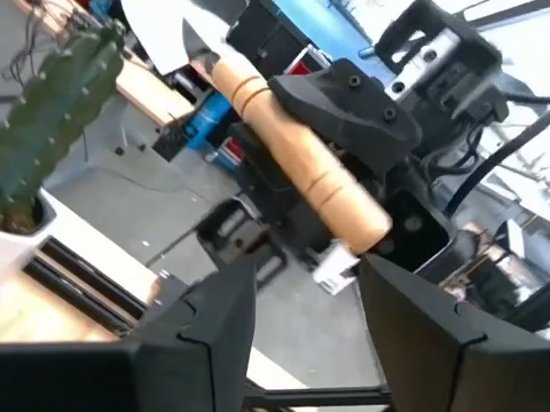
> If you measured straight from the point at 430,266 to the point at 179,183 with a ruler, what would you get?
10.6ft
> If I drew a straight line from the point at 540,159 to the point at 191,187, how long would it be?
12.7ft
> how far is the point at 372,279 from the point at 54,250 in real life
2.0ft
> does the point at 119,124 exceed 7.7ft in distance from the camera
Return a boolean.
true
